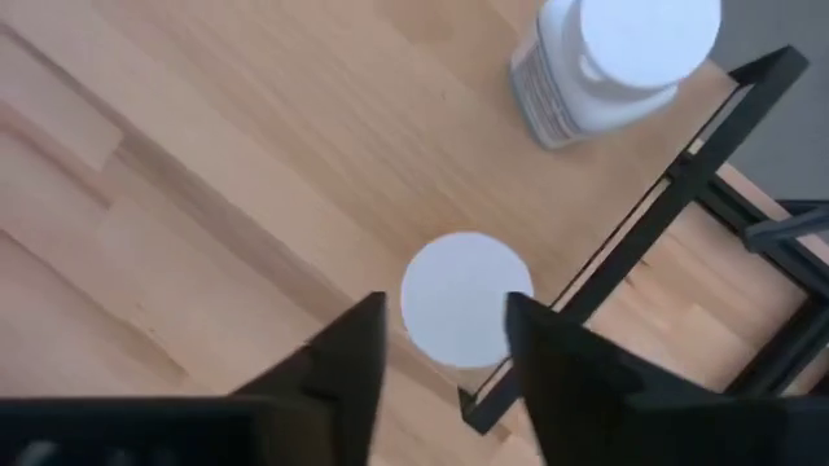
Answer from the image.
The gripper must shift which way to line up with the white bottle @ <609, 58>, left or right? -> right
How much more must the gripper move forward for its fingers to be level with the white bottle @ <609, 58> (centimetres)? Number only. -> 3.4
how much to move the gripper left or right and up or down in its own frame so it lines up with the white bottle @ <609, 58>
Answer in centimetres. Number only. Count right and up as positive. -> (4.6, 6.1)
